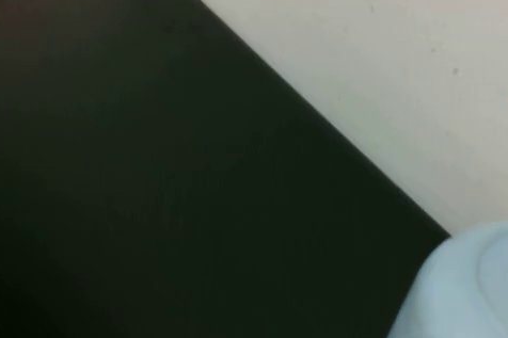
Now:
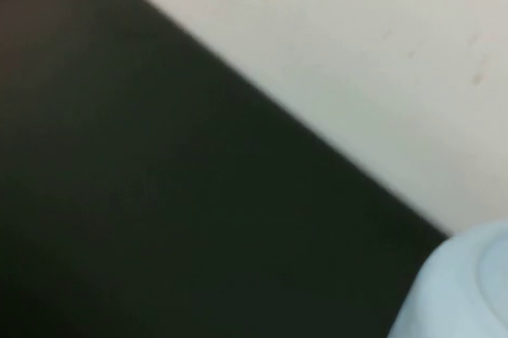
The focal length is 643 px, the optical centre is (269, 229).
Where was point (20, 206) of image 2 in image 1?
[53, 183]
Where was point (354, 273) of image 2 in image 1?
[371, 280]
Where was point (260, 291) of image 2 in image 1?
[280, 288]
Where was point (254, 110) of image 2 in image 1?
[284, 113]
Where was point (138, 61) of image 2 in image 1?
[175, 55]
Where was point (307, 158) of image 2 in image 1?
[332, 165]
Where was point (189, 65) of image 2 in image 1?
[224, 64]
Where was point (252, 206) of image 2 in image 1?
[276, 206]
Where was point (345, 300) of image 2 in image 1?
[360, 304]
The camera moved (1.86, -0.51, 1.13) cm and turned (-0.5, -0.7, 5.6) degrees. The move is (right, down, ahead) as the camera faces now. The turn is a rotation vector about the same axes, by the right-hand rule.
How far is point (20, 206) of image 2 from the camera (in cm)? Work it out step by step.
In image 1: (53, 183)
Lens distortion: small
Corrected for the turn = (53, 183) rotated by (0.5, 0.7, -5.6) degrees = (58, 198)
Shift in x = 58 − 20 = 38 px
Pixels from centre = 58 − 269 = -211 px
Depth = (focal length × move right − pixels from centre × move ahead) ÷ shift = (643 × 1.86 − (-211) × 1.13) ÷ 38 = (1195.98 − (-238.43)) ÷ 38 = 1434.41 ÷ 38 = 37.7 cm
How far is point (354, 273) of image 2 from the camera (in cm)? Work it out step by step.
In image 1: (371, 280)
Lens distortion: small
Corrected for the turn = (371, 280) rotated by (0.5, 0.7, -5.6) degrees = (383, 264)
Shift in x = 383 − 354 = 29 px
Pixels from centre = 383 − 269 = 114 px
Depth = (focal length × move right − pixels from centre × move ahead) ÷ shift = (643 × 1.86 − 114 × 1.13) ÷ 29 = (1195.98 − 128.82) ÷ 29 = 1067.16 ÷ 29 = 36.8 cm
